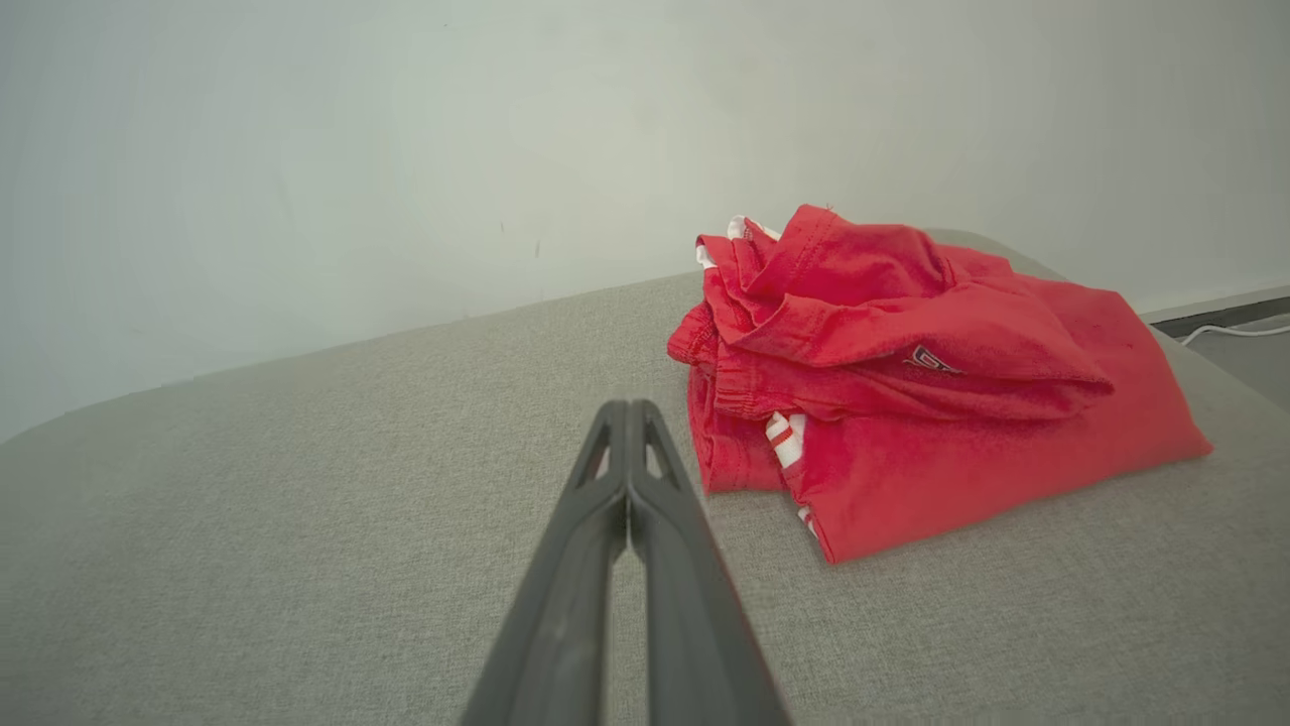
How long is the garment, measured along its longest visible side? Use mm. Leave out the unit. 228
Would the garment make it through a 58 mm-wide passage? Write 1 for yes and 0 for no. 0
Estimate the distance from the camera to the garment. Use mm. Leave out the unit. 210
